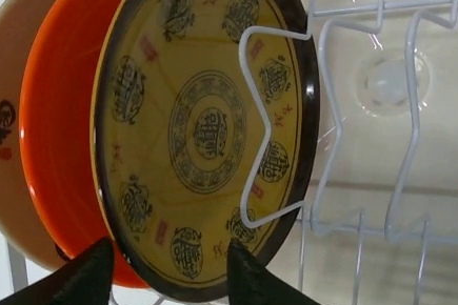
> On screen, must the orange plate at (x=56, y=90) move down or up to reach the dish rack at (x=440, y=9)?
up
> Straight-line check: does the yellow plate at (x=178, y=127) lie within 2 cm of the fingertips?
no
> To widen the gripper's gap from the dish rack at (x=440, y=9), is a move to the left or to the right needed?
left
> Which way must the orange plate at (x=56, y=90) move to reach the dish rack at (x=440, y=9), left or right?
right
